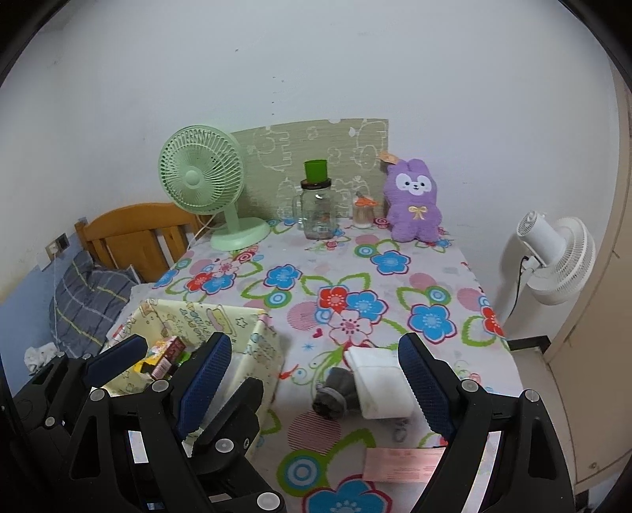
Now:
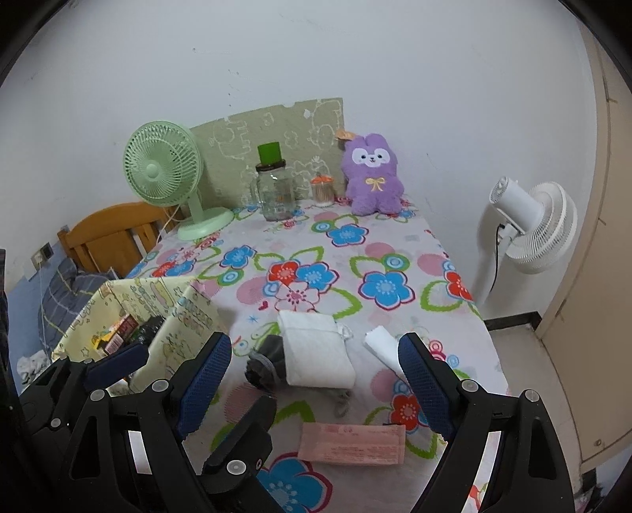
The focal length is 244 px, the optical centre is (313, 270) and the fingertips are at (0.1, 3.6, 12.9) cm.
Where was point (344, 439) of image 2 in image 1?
[404, 461]
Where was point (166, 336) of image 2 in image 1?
[243, 376]
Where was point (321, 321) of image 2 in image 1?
[385, 356]
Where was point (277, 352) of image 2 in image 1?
[346, 387]
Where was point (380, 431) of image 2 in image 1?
[432, 453]
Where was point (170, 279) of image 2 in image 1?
[230, 307]
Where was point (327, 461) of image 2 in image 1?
[389, 481]
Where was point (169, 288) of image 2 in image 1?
[230, 317]
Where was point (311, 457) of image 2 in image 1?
[375, 478]
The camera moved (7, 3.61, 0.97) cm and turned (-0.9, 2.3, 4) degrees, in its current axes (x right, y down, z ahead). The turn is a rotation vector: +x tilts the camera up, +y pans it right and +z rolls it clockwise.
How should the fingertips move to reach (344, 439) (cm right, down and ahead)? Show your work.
In image 1: (404, 461)
Lens distortion: too large to triangulate
Estimated depth ≈ 17.2 cm
Right of the camera ≈ 2.6 cm
Down from the camera ≈ 14.6 cm
From the fingertips = (right, down, depth) − fingertips = (2.6, 14.6, 17.2) − (0.1, 3.6, 12.9) = (2.5, 11.0, 4.3) cm
Would the fingertips close on that exact spot? no
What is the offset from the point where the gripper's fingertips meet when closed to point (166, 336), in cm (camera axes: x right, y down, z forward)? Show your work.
In image 1: (243, 376)
Lens distortion: too large to triangulate
Estimated depth ≈ 18.5 cm
Right of the camera ≈ -13.4 cm
Down from the camera ≈ 5.9 cm
From the fingertips = (right, down, depth) − fingertips = (-13.4, 5.9, 18.5) − (0.1, 3.6, 12.9) = (-13.5, 2.3, 5.6) cm
Would the fingertips close on that exact spot? no
